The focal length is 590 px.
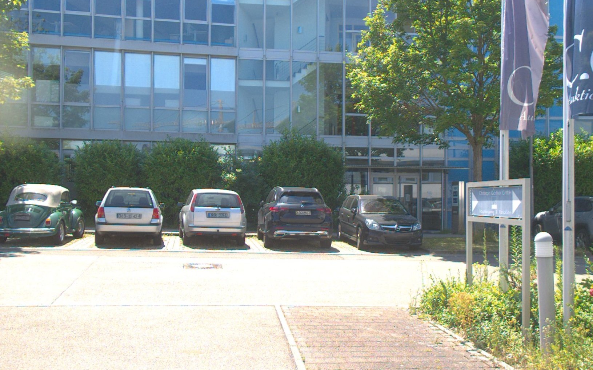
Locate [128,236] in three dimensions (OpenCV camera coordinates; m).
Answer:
(-4.33, 1.26, 15.17)

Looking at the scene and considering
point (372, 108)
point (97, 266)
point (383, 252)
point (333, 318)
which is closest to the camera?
point (333, 318)

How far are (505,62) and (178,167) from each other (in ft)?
50.0

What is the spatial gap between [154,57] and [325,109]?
8150 millimetres

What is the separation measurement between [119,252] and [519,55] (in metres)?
9.99

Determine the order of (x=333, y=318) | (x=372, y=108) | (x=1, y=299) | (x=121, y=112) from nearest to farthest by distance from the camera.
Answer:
(x=333, y=318) < (x=1, y=299) < (x=372, y=108) < (x=121, y=112)

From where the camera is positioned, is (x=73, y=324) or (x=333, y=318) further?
(x=333, y=318)

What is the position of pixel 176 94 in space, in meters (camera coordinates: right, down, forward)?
(-5.13, -3.69, 25.30)

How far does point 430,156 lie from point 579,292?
77.1 ft

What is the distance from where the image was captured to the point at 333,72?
28219mm

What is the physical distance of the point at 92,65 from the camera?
24.5 meters

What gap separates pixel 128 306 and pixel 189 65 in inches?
796

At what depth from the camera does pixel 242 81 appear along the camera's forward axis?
26.1 meters

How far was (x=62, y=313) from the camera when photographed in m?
7.03

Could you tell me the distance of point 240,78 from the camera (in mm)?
26020

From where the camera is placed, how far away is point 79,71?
1044 inches

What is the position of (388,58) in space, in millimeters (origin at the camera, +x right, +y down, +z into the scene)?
(3091, -4043, 19670)

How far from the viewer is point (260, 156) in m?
25.9

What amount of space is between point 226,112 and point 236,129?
82cm

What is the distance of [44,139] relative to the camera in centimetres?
2397

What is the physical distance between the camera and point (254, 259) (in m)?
13.4

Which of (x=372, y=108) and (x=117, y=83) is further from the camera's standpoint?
(x=117, y=83)

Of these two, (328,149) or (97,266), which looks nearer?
(97,266)
